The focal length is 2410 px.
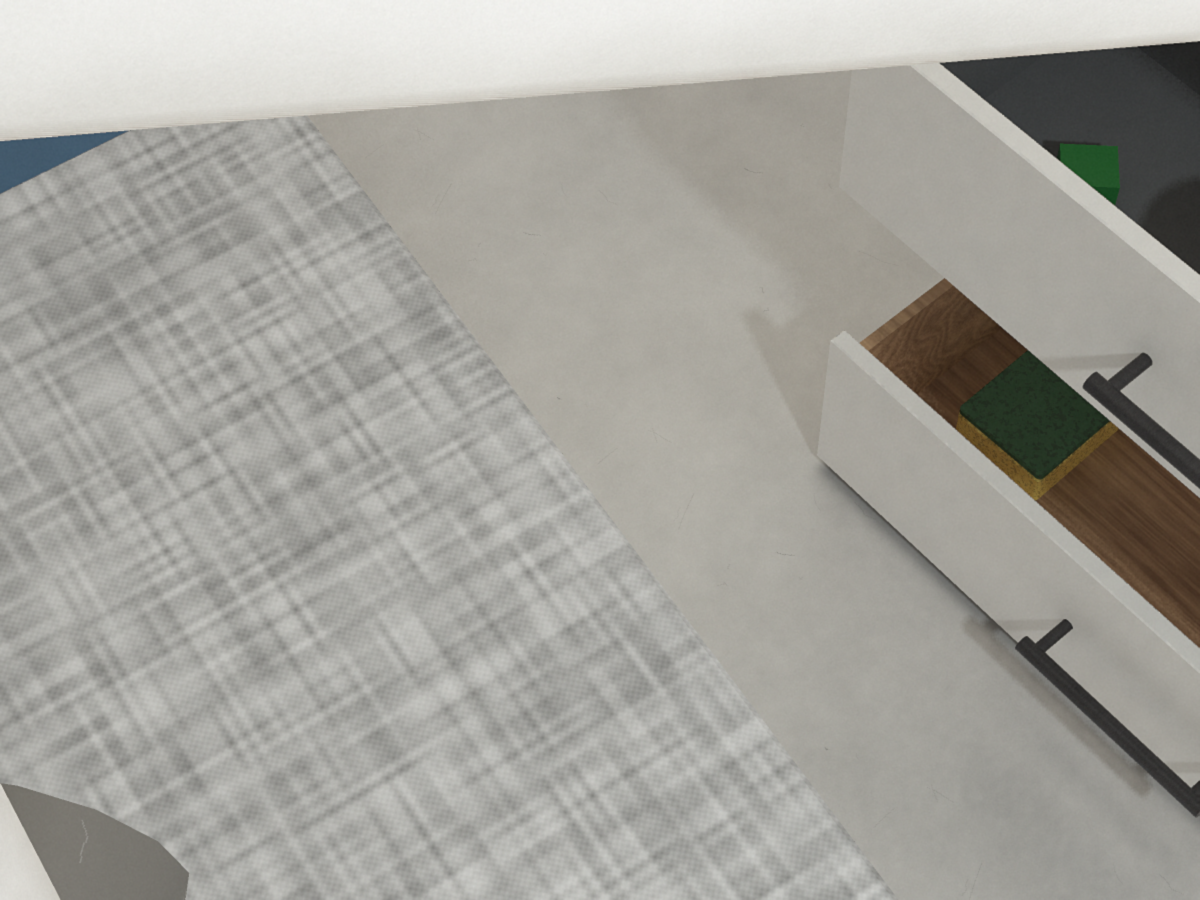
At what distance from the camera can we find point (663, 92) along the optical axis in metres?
1.77

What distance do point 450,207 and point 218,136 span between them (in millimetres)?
795

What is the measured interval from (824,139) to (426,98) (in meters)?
1.43

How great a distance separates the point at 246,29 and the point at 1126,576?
1.31 metres

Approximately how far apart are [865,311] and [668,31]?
1.34 meters

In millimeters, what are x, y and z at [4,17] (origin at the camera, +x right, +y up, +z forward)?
(-67, 49, 273)

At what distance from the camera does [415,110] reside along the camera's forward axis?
176.4 cm

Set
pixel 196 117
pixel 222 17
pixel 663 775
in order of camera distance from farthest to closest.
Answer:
pixel 663 775, pixel 196 117, pixel 222 17

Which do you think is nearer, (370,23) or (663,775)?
(370,23)

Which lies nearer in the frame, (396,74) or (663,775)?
(396,74)

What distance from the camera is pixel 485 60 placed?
32.3 centimetres

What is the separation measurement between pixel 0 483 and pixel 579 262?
2.882ft

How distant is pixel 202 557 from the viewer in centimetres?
82.9

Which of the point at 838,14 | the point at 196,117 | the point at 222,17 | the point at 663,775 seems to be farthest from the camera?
the point at 663,775

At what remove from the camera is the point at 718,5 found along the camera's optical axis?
336 mm

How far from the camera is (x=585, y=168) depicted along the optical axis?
1733 millimetres

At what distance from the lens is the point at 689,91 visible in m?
1.77

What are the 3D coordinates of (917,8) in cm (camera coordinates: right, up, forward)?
(4.8, 6.7, 36.3)

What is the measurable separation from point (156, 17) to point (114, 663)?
1.804 ft

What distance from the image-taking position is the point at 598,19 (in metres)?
0.33

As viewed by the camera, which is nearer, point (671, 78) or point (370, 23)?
point (370, 23)

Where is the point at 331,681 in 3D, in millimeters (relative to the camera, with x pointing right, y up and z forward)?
(-90, -77, 804)

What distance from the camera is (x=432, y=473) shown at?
33.27 inches
